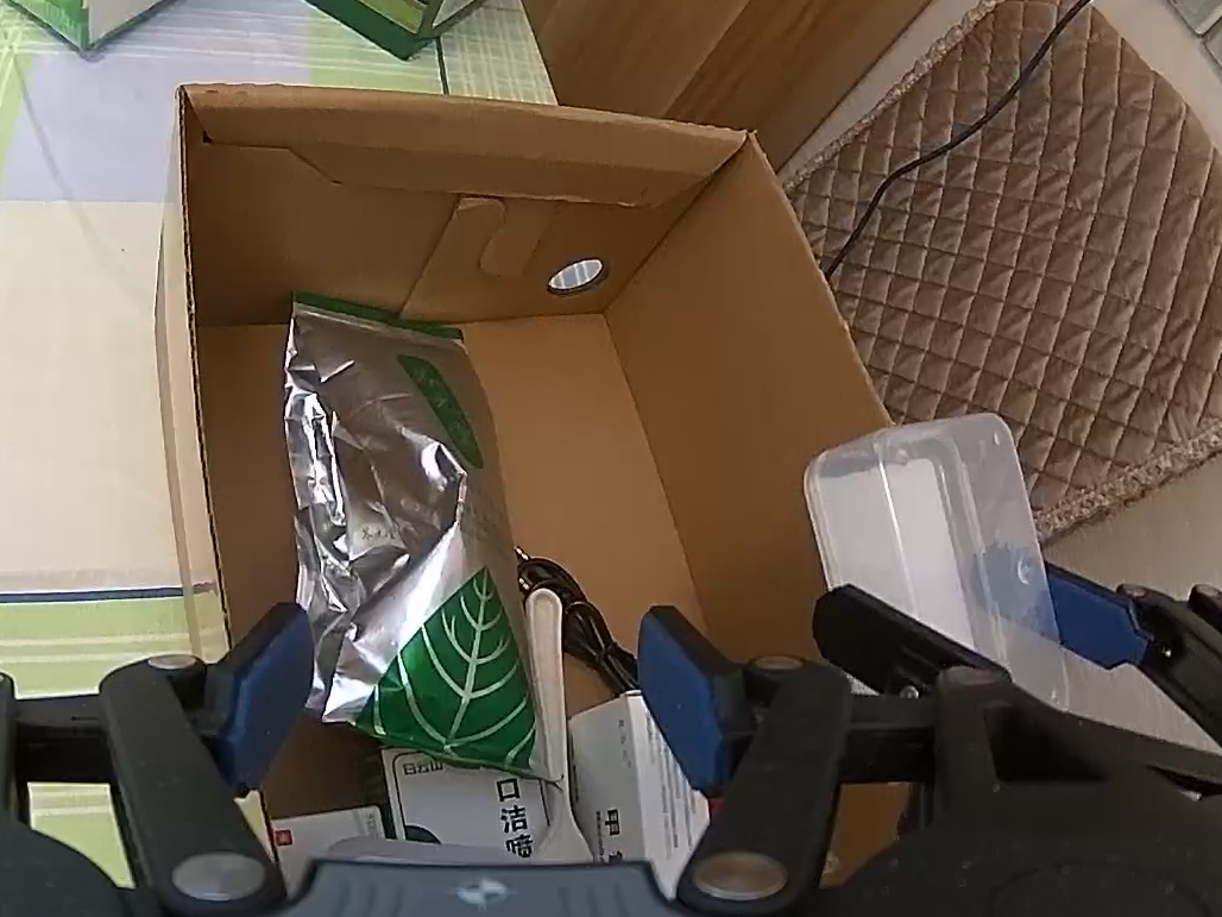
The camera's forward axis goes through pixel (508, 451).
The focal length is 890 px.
(1) Hey, could you tell me where the silver tea pouch sits relative to the gripper camera? Give me x, y, z in centimeters, with the axes defined as x right, y up, z backward.
Solution: [-2.5, -3.8, -28.0]
